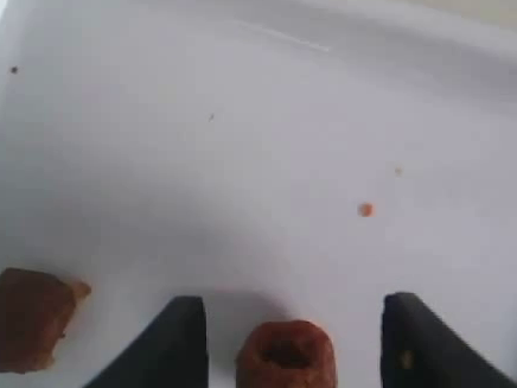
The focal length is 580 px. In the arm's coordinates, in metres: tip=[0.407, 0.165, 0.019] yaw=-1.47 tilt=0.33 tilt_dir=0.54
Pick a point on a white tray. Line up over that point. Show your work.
White tray: at (193, 126)
Where the gripper would land: (311, 294)
Offset right in the picture ≈ -0.034 m
Offset up in the picture ≈ 0.045 m
Picture right, in the arm's axes = (cos(yaw), sin(yaw)) = (cos(-1.47), sin(-1.47)) = (0.101, -0.995)
Picture up, in the arm's axes = (-sin(yaw), cos(yaw)) = (0.995, 0.101)
Move = offset right · picture right + offset up · picture up = -0.034 · (0.101, -0.995) + 0.045 · (0.995, 0.101) = (0.041, 0.038) m
Target = tip + move = (0.407, 0.165) + (0.041, 0.038) = (0.448, 0.203) m
Distance to move = √(0.041² + 0.038²) = 0.056 m
Lined up to begin with (within 0.02 m)? 0.056 ≥ 0.02, so no
